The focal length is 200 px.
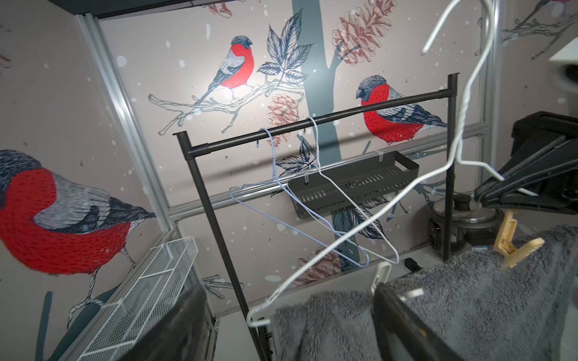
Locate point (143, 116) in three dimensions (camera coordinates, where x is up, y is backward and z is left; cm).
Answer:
(16.8, -60.2, 43.0)

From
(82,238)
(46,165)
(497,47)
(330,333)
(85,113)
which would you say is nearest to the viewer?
(330,333)

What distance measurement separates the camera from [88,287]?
1.237 feet

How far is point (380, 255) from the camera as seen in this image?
87.7 centimetres

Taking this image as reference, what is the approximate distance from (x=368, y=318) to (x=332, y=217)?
628 mm

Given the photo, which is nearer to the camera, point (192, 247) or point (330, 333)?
point (330, 333)

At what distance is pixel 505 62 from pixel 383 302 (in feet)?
3.359

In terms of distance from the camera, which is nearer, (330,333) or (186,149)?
(330,333)

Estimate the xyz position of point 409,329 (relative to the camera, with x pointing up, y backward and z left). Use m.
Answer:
(-0.047, -0.067, -0.040)

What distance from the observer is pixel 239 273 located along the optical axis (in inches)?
30.83

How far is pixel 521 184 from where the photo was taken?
0.581 ft

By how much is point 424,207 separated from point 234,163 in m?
0.802

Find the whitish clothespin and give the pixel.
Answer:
(380,278)

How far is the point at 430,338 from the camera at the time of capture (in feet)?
0.207

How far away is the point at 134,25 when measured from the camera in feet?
1.812

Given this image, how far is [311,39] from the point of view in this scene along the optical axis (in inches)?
25.66

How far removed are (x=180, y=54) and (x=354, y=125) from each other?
59.5cm

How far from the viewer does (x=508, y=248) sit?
0.704ft
